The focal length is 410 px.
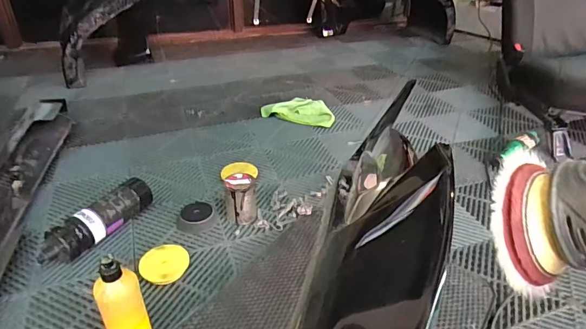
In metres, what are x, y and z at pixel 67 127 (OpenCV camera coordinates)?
(-0.700, -0.113, 1.262)

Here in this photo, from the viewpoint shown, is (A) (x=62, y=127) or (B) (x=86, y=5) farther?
(B) (x=86, y=5)

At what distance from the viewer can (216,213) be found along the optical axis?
99.2cm

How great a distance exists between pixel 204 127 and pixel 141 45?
84.0 centimetres

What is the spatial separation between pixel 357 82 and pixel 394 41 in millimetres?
580

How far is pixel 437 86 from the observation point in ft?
5.567

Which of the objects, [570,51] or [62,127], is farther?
[570,51]

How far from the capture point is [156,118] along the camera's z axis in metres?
1.466

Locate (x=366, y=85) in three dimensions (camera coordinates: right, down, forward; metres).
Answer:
(0.326, -0.347, 1.791)

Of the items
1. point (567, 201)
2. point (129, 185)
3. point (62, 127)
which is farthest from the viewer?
point (62, 127)

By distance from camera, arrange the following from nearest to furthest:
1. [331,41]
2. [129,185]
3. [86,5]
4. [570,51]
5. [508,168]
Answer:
1. [508,168]
2. [129,185]
3. [570,51]
4. [86,5]
5. [331,41]

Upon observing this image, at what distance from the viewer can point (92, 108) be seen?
1534 mm

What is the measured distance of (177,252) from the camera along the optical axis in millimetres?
865

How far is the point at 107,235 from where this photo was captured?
0.908 meters

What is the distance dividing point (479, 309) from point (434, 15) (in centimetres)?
176.2

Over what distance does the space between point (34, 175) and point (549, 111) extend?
151.2 centimetres

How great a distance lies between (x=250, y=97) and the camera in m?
1.596

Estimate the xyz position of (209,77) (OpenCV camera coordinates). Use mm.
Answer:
(-362, -381, 1771)

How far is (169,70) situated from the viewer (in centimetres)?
181.7

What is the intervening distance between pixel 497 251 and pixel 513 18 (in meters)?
1.479

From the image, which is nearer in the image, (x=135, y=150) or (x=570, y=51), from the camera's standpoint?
(x=135, y=150)

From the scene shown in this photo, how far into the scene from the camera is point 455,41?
2.190 metres

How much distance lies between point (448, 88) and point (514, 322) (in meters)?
1.109
